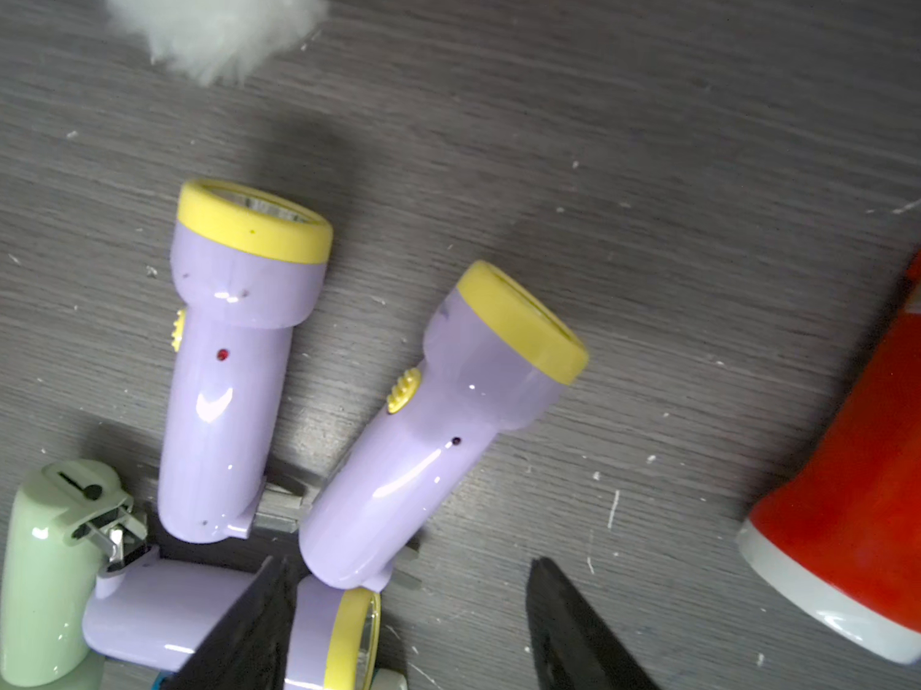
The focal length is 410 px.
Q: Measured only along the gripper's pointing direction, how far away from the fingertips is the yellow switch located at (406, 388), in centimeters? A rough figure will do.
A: 5
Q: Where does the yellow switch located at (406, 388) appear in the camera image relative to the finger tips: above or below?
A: above
